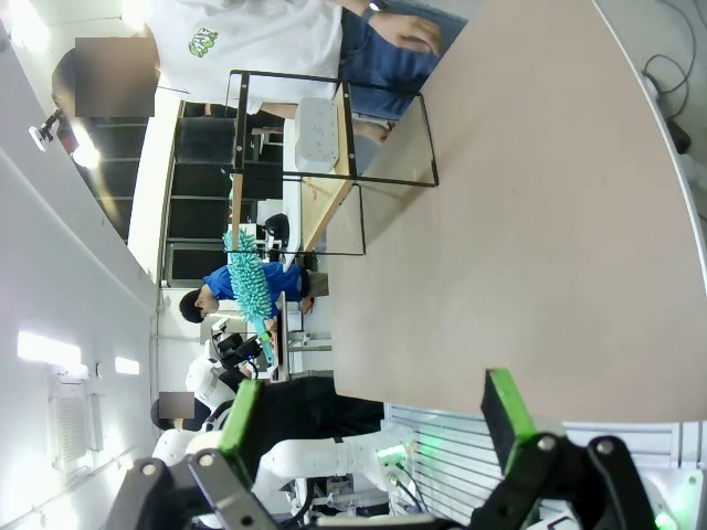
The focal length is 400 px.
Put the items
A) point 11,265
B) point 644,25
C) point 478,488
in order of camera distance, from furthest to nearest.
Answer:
point 11,265 → point 644,25 → point 478,488

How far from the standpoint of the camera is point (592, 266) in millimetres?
353

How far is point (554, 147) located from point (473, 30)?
27.4 centimetres

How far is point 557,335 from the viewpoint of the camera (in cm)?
40.0

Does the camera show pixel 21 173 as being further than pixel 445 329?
Yes

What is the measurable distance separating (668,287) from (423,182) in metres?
0.466

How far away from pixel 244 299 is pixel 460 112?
31.99 inches

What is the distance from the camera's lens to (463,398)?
58.1 centimetres

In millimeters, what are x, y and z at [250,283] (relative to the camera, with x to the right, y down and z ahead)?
(-307, 30, 1143)

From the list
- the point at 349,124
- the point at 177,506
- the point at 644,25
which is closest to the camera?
the point at 177,506

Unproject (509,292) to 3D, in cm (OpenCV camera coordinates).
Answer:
(20.0, 2.5, 48.4)

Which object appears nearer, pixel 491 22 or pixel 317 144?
pixel 491 22

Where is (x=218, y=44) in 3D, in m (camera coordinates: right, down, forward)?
(-0.312, -0.523, 0.768)

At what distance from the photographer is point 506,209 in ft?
1.610

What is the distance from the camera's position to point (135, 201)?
4.707 metres

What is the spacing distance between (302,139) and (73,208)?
9.526ft

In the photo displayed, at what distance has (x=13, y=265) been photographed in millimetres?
1730

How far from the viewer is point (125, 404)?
144.85 inches

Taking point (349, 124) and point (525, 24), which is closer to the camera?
point (525, 24)

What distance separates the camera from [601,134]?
0.330 meters

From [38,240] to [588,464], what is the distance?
9.618 ft

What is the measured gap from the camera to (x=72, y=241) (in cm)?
259.9

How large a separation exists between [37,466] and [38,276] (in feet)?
4.112
